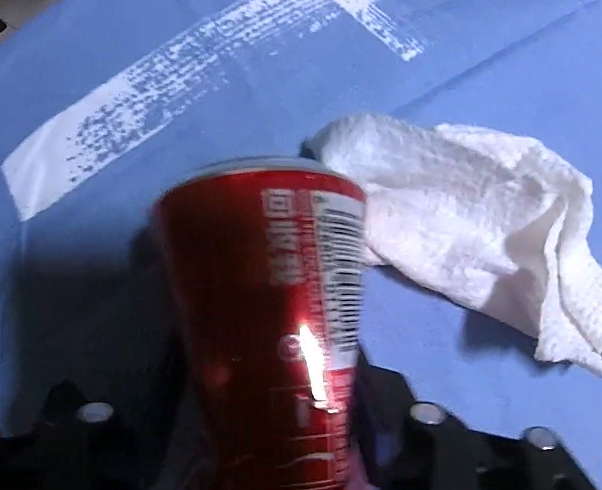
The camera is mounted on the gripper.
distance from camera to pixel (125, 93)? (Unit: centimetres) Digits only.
15.6
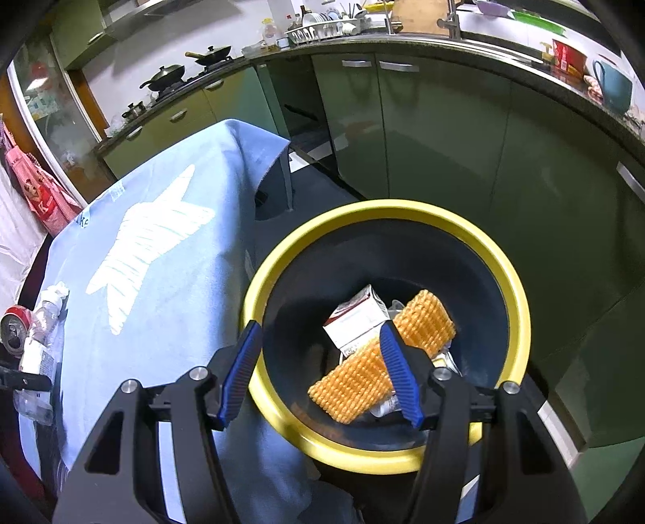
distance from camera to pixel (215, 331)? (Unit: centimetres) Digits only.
14.5
